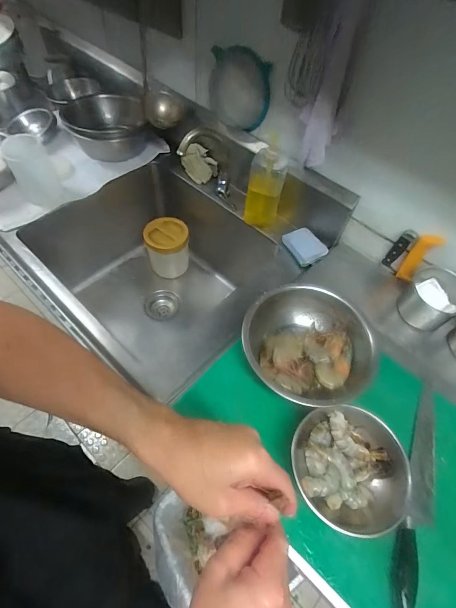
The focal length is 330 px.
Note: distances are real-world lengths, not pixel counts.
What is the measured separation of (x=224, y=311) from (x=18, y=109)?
975mm

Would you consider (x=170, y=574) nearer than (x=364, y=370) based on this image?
No

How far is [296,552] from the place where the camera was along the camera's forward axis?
1.569 feet

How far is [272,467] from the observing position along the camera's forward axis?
29.5cm

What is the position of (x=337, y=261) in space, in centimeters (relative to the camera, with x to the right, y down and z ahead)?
(28.9, -11.3, 86.9)

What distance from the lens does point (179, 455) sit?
0.935 feet

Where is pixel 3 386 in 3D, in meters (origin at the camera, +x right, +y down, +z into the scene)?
(-0.193, 0.070, 0.283)

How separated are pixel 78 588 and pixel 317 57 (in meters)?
0.857

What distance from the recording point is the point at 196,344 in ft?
2.291

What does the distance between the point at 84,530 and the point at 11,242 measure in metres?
0.766

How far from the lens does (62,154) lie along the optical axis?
0.986 metres

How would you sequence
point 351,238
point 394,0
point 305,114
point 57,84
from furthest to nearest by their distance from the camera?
point 57,84 > point 351,238 > point 305,114 > point 394,0

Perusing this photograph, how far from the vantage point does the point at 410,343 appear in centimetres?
71.8

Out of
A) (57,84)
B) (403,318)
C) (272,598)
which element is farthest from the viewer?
(57,84)

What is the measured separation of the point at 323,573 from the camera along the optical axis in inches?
18.29

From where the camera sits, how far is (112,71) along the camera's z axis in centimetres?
111.1

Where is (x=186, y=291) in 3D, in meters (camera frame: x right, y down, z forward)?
(-0.154, -0.047, 1.209)

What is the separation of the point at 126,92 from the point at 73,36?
29.3cm

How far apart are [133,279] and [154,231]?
0.687 feet

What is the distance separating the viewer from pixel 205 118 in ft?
3.028

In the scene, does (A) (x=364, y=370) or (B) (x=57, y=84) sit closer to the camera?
(A) (x=364, y=370)

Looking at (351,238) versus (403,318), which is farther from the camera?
(351,238)

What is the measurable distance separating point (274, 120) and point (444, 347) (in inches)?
25.81
